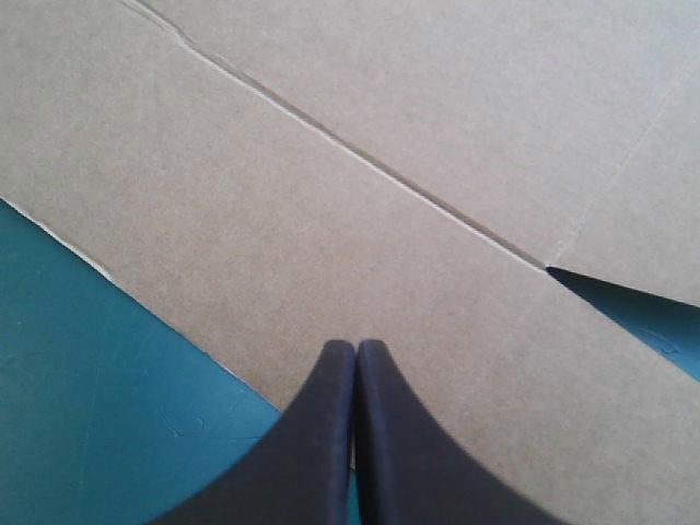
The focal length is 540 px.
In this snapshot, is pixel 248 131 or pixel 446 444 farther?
pixel 248 131

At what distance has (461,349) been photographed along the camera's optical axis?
200 millimetres

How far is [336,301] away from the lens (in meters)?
0.207

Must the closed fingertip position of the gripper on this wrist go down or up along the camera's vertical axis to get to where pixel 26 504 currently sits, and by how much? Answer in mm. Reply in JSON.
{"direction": "down", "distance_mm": 64}

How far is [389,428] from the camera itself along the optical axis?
8.3 cm

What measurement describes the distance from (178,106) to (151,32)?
0.039 meters

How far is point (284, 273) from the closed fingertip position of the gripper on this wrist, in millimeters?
94

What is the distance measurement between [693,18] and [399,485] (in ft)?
0.828

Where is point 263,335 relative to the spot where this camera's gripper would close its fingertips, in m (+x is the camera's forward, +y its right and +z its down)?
(0.083, -0.034, 0.005)

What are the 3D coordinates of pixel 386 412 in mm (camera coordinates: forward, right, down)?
(87, 6, 28)

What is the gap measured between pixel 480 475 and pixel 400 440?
0.013 metres

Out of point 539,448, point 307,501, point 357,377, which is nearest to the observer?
point 307,501

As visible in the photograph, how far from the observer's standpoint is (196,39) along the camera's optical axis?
23.9cm

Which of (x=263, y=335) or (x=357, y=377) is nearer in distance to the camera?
(x=357, y=377)

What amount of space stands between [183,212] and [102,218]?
3.3cm

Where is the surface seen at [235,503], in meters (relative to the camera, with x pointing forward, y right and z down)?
(0.062, -0.013, 0.030)

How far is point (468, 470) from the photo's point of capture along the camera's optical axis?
0.236 feet

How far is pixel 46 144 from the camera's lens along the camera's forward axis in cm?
23.0

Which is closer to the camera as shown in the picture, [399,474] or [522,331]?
[399,474]

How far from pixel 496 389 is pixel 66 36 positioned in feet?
0.766

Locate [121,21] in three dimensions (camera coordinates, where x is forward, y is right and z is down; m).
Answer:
(0.242, -0.101, -0.096)

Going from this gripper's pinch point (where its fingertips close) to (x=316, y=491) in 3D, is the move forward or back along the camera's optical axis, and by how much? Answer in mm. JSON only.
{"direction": "back", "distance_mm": 57}

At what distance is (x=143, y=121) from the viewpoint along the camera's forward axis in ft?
0.757

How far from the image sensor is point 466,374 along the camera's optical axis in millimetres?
198

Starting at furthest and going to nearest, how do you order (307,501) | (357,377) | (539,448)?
(539,448) → (357,377) → (307,501)

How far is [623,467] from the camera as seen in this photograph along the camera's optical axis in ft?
0.615

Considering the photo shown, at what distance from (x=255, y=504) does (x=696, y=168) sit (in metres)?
0.224
